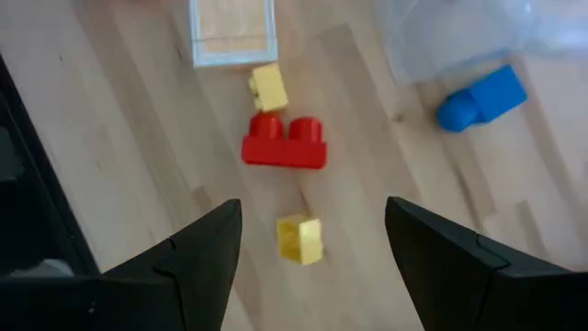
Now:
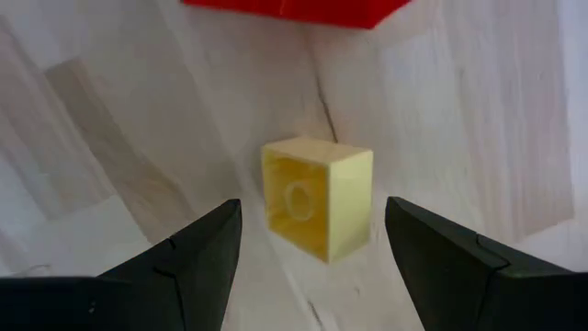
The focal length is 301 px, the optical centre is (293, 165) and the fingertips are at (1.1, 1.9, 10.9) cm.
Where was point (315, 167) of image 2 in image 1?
[295, 225]
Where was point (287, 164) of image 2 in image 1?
[287, 227]
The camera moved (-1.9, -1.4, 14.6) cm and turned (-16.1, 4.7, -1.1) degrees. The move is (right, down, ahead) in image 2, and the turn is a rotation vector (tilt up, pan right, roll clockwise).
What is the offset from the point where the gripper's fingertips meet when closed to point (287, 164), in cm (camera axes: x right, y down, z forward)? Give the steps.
Same point in image 1: (287, 227)
Lens distortion: small, but the shift is too small to rely on once the turn is undone
Estimated depth: about 9.3 cm
Right of the camera = (x - centre x) * depth / focal length = (287 - 293) * 9.3 / 301 = -0.2 cm
Down from the camera = (y - centre y) * depth / focal length = (164 - 165) * 9.3 / 301 = 0.0 cm
Offset = (right, down, depth) - fingertips = (-0.2, 0.0, 9.3) - (1.1, 1.9, 10.9) = (-1.3, -1.9, -1.6) cm
Between the fingers? no
